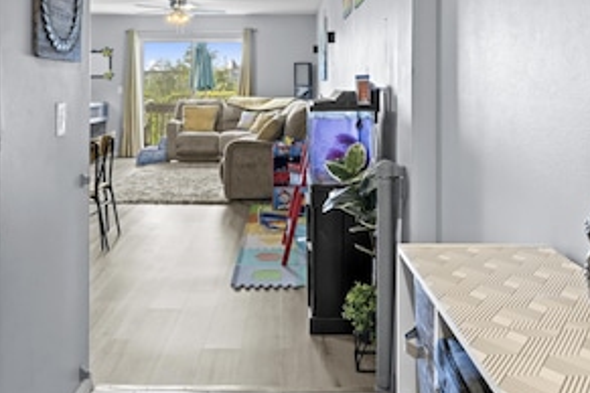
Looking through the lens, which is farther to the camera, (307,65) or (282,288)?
(307,65)

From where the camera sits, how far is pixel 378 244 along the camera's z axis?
2901mm

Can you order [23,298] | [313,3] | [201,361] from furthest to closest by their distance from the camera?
1. [313,3]
2. [201,361]
3. [23,298]

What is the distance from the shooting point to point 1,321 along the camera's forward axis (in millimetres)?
2031

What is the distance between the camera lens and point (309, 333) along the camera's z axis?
3608 mm

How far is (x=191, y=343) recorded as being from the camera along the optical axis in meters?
3.44

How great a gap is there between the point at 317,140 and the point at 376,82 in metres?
0.54

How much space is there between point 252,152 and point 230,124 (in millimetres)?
3412

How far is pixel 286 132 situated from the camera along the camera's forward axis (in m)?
8.07

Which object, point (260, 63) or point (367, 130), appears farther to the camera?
point (260, 63)

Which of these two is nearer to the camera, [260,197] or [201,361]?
[201,361]

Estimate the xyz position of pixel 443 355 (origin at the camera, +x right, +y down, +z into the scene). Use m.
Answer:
(0.25, 0.27, 1.26)

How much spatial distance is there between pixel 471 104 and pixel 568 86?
0.74 metres

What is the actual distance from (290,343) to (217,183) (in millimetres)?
4923

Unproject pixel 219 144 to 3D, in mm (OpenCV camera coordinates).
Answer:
(-1049, -738, 9795)

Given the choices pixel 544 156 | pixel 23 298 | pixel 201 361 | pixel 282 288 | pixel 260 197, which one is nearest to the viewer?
pixel 544 156

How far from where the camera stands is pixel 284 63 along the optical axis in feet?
37.3

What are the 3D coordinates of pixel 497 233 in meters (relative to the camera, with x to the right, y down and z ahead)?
(0.54, 0.09, 1.92)

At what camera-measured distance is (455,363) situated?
46.7 inches

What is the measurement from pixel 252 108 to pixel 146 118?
230 centimetres

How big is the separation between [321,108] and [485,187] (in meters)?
1.73

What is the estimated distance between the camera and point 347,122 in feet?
11.8

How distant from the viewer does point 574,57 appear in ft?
4.53
